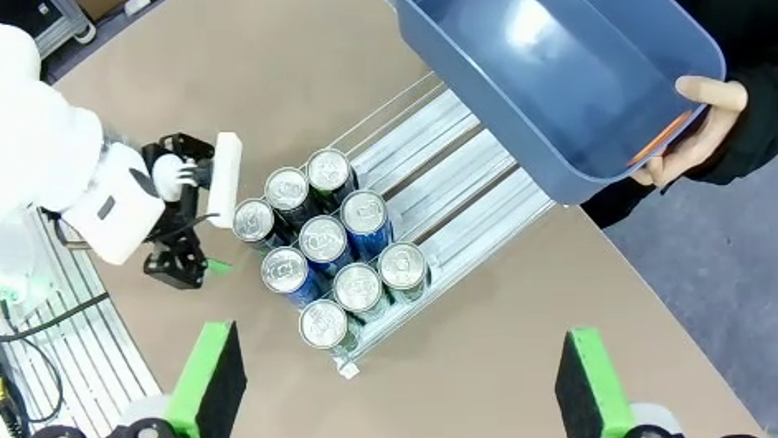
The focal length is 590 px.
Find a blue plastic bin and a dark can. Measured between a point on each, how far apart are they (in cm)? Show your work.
Blue plastic bin: at (554, 37), depth: about 59.9 cm
Dark can: at (331, 176), depth: about 68.2 cm
Offset in the image plane: about 28.1 cm
Depth offset = 68.2 - 59.9 = 8.3 cm
Total distance = sqrt(offset in the image plane^2 + depth offset^2) = sqrt(28.1^2 + 8.3^2) = 29.3 cm
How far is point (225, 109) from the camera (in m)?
0.866
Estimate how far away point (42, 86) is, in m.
0.388
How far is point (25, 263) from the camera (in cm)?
91.0
